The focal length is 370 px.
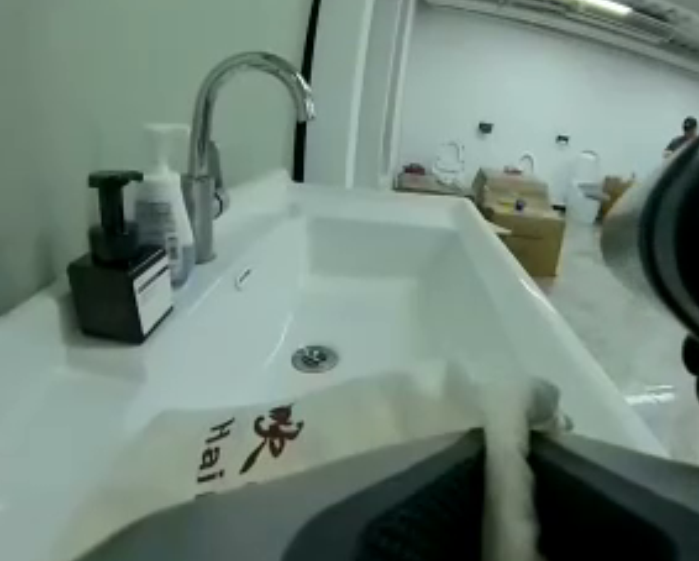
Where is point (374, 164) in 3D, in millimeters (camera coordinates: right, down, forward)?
(154, -862, 2769)

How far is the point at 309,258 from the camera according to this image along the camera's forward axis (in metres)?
0.806

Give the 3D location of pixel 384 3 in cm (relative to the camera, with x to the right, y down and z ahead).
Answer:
(10.4, -196.5, 233.4)

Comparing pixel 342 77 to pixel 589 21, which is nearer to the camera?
pixel 342 77

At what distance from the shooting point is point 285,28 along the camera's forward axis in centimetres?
115.7

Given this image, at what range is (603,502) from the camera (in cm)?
6.0

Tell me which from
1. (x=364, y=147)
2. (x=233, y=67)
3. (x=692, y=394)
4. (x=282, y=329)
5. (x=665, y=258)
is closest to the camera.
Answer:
(x=665, y=258)

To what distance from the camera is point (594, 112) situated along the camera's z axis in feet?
12.012

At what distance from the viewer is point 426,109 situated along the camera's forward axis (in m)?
4.245

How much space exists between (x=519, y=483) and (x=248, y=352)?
47.1cm

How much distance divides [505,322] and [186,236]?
37.5cm

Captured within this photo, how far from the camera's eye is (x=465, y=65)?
12.919 feet

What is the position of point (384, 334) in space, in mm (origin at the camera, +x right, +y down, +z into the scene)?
(55, 91, 637)

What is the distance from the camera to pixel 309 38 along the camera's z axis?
146.3cm

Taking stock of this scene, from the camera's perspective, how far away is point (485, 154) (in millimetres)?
4263

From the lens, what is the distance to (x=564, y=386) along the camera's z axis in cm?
28.7

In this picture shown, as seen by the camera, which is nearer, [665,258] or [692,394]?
[665,258]

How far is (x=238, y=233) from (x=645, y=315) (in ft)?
8.217

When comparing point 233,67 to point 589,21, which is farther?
point 589,21

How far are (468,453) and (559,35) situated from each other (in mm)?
5122

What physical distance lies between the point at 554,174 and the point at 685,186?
4.925 meters

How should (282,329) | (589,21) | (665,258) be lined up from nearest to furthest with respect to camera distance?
(665,258)
(282,329)
(589,21)

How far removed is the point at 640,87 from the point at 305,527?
5.442 metres
